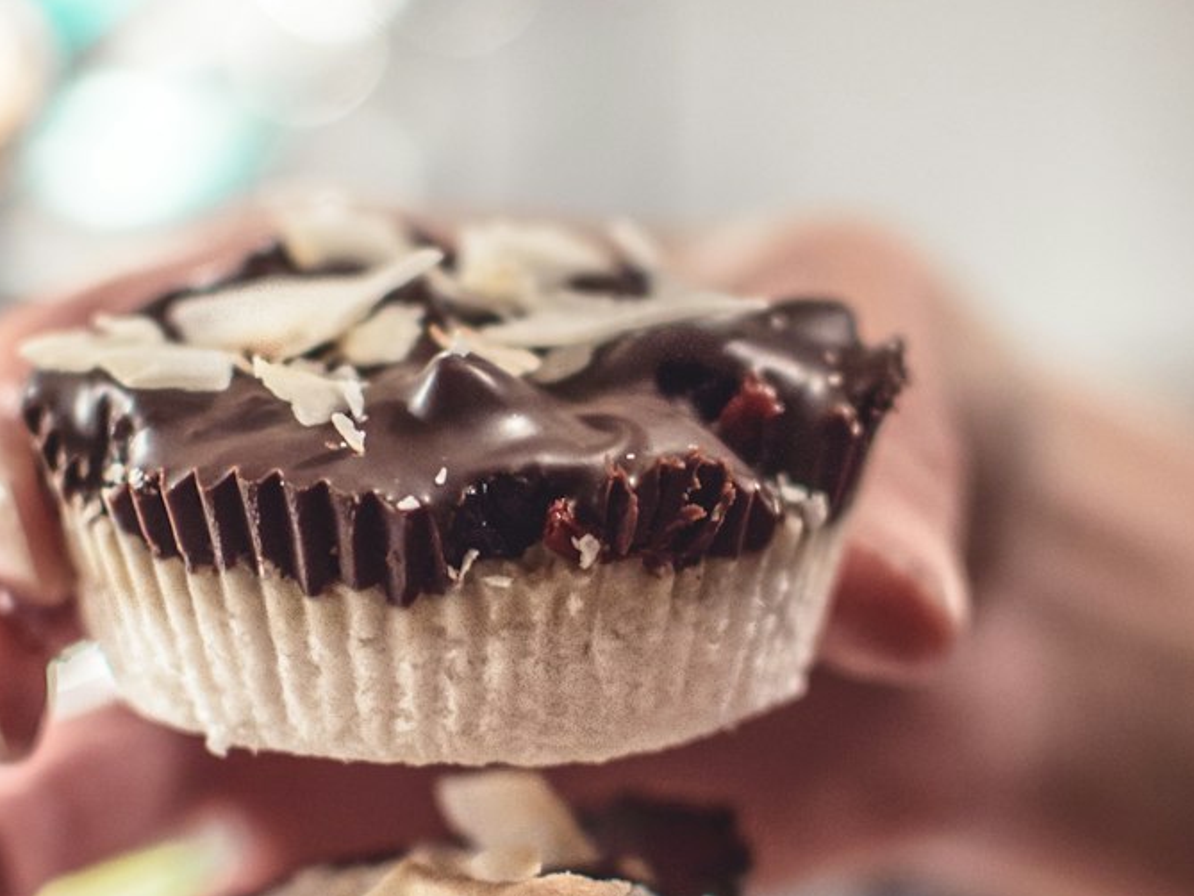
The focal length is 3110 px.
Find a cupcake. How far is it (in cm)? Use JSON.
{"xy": [459, 489], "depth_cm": 24.4}
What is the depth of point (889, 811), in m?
0.397
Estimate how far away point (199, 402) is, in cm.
25.9
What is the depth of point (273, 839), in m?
0.368
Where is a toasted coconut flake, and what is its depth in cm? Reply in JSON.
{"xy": [611, 318], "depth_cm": 26.4}
